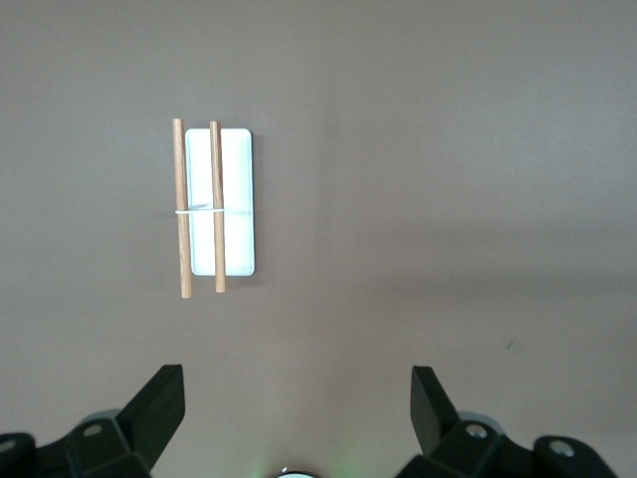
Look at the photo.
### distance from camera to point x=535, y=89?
Depth: 60.8 cm.

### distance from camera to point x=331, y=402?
Depth: 69.0 cm.

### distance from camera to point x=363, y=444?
Depth: 70.1 cm.

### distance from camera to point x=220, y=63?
Depth: 60.9 cm.

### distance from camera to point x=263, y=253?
Depth: 65.2 cm.

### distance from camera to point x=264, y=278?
Depth: 65.9 cm.

